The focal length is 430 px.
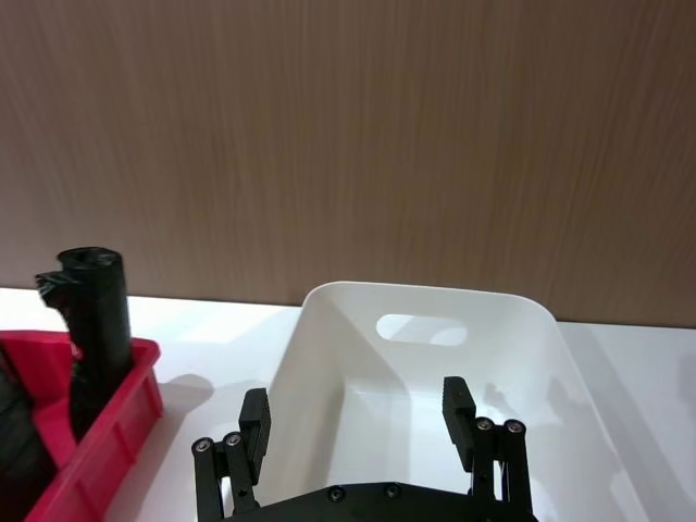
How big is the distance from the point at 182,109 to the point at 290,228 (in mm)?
165

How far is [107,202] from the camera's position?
49.2 centimetres

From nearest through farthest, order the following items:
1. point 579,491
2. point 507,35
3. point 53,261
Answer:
point 579,491 → point 507,35 → point 53,261

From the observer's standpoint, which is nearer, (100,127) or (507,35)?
(507,35)

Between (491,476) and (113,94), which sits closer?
(491,476)

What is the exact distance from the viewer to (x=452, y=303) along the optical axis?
0.354 meters

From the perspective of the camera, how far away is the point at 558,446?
0.289m

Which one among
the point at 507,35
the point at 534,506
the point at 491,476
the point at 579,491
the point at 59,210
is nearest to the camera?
the point at 491,476

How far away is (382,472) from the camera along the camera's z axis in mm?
338

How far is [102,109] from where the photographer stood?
0.438m

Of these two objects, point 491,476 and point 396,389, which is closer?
point 491,476

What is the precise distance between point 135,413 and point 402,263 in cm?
30.2

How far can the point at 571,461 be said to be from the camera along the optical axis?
26.8 cm

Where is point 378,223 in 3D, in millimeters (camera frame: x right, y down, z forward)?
(36, -41, 467)

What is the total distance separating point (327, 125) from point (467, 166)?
144mm

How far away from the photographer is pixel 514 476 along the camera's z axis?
0.122 m

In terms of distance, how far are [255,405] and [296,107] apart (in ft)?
1.093

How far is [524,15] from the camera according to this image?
0.356 m

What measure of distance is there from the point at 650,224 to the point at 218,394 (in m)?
0.465

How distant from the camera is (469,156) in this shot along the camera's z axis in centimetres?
42.0

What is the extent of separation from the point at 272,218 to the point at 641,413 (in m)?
0.410

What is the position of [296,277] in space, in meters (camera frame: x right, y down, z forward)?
(-0.060, 0.020, 0.516)

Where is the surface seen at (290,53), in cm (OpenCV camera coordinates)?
(-5.1, -19.1, 39.2)
